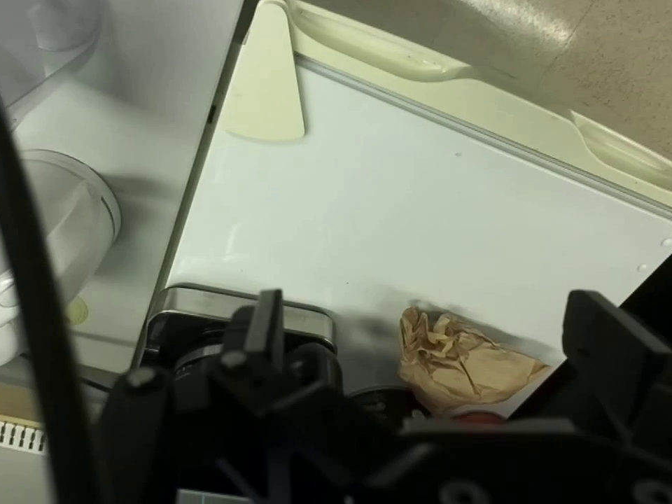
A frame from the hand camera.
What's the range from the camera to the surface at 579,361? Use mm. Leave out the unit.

153

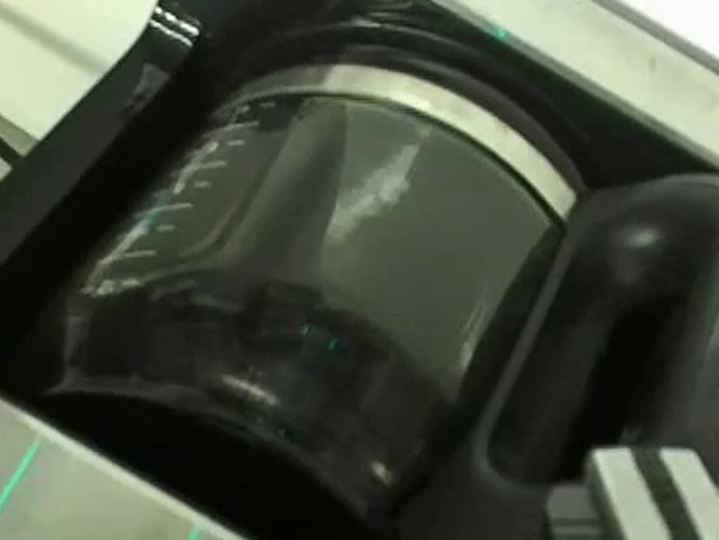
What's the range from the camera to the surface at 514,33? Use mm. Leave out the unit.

368

